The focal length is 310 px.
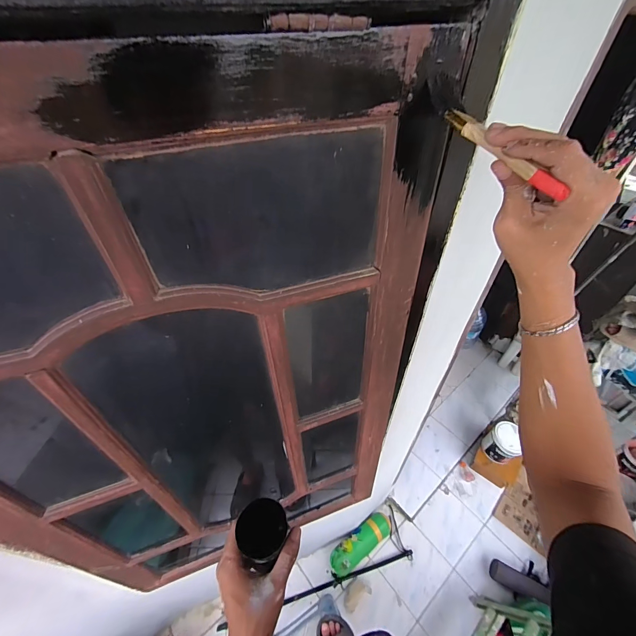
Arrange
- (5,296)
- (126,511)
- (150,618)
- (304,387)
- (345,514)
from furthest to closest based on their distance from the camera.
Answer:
(304,387) > (345,514) > (126,511) > (150,618) > (5,296)

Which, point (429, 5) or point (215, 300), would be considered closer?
point (429, 5)

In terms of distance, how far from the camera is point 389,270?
426 millimetres

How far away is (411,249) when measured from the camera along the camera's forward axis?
0.412 metres

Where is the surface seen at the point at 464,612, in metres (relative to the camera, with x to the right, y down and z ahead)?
(0.640, 1.283, 1.364)

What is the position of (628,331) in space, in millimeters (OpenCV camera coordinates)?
(1316, 55, 1327)

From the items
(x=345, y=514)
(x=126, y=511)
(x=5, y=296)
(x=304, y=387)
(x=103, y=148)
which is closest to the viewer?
(x=103, y=148)

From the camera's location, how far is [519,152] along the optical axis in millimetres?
232

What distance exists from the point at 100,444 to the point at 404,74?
0.573 metres

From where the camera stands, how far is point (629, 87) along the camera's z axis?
777 mm

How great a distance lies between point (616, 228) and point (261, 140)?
2.338 meters

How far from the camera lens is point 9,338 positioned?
13.81 inches

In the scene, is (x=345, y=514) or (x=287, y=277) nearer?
(x=287, y=277)

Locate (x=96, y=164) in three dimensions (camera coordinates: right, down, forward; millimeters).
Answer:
(-178, -123, 252)

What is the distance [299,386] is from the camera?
2.087 m

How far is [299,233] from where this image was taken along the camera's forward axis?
1.165ft

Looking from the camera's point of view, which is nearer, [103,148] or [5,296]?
[103,148]

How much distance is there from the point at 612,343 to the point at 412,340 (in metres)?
1.349

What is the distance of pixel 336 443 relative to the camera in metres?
1.973

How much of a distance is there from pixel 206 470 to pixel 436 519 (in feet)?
4.036

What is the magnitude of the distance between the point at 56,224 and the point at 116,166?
0.077m

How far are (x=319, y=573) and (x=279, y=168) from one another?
73.12 inches

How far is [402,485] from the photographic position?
1.772m
